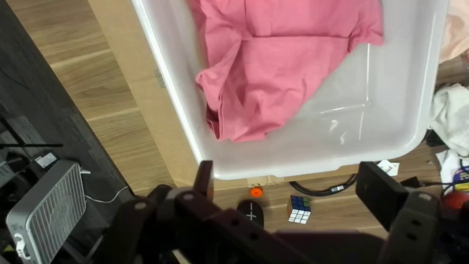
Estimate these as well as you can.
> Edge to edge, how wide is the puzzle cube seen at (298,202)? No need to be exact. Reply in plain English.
Approximately 7 centimetres.
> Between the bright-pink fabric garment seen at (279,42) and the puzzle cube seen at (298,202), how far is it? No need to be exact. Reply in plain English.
Approximately 63 centimetres.
